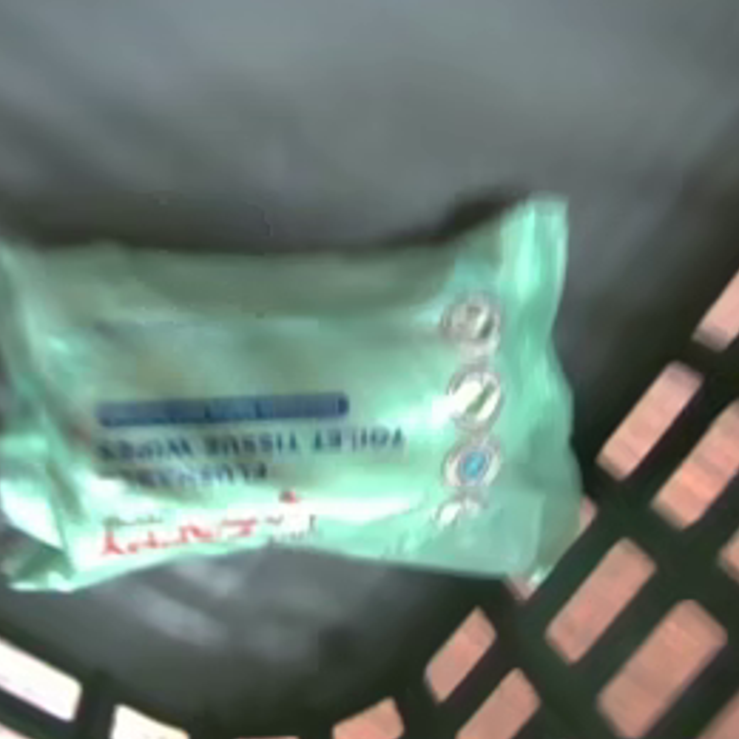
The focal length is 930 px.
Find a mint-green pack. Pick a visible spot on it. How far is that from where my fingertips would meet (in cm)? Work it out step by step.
Where the fingertips would meet: pixel (313, 668), depth ≈ 9.5 cm
Mint-green pack: pixel (271, 399), depth ≈ 18.9 cm
Ahead = object depth − fingertip depth = 18.9 − 9.5 = 9.4 cm
Right of the fingertips ≈ -1.0 cm
Down from the fingertips ≈ -2.2 cm
Total distance = √(ahead² + right² + down²) = √(9.4² + (-1.0)² + (-2.2)²) = 9.7 cm
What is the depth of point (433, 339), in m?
0.198
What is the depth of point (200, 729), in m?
0.222
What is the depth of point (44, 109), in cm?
20.2
